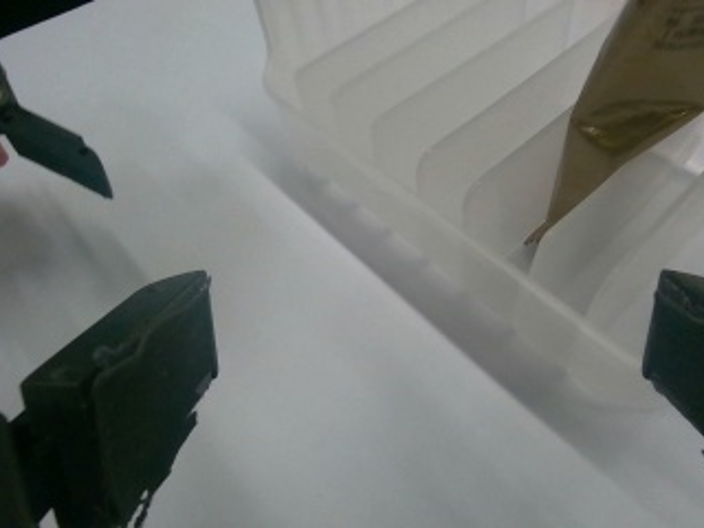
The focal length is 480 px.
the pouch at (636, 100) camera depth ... 0.128 metres
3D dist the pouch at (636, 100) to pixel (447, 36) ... 0.113 metres
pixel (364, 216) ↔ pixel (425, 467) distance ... 0.121 metres
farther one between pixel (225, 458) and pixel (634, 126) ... pixel (225, 458)
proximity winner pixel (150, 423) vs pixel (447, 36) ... pixel (150, 423)
